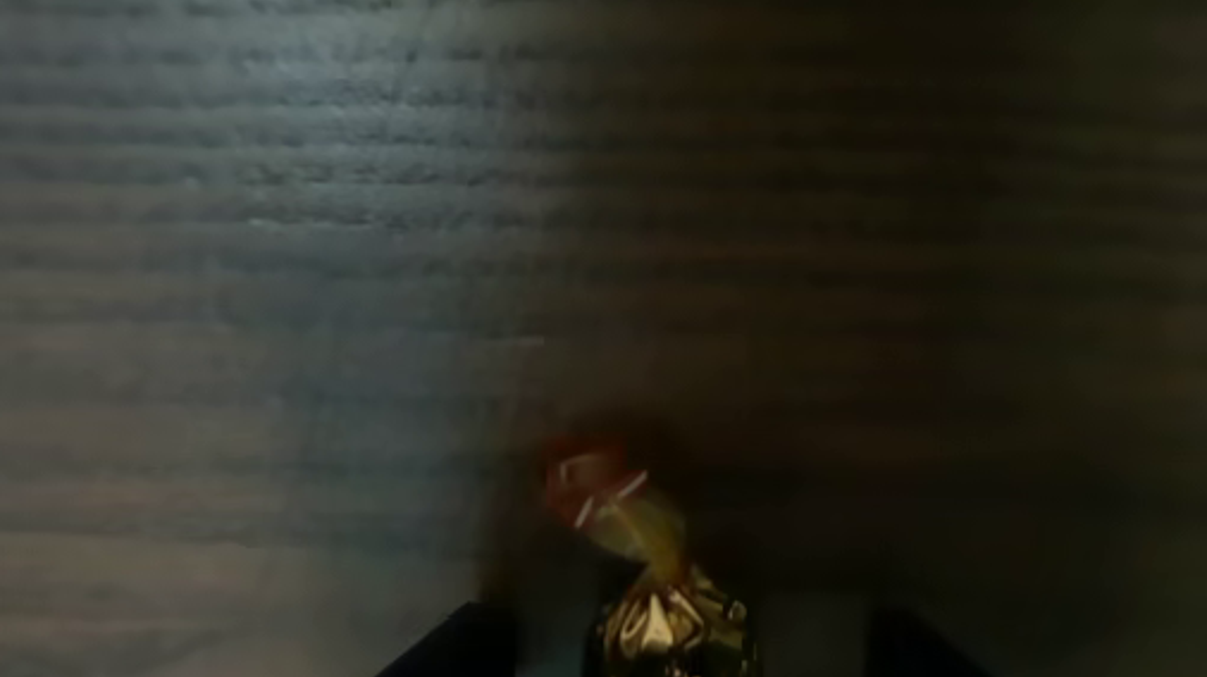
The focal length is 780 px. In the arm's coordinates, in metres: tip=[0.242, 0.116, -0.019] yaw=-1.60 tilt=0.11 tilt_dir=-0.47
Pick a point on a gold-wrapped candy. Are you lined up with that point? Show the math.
Gold-wrapped candy: at (671, 661)
Going straight down, the gripper lands at: (702, 607)
Error right in the image ≈ -0.004 m
Error up in the image ≈ 0.005 m, ignoring height (the point only appears below the landing spot because of the viewpoint)
Image right, in the arm's axes = (cos(yaw), sin(yaw)) = (cos(-1.60), sin(-1.60)) = (-0.029, -1.000)
Image up, in the arm's axes = (-sin(yaw), cos(yaw)) = (1.000, -0.029)
Move = error right · image right + error up · image up = -0.004 · (-0.029, -1.000) + 0.005 · (1.000, -0.029) = (0.005, 0.004) m
Target = tip + move = (0.242, 0.116) + (0.005, 0.004) = (0.247, 0.120) m
Distance to move = √(0.005² + 0.004²) = 0.006 m
Lined up (within 0.02 m)? 0.006 < 0.02, so yes
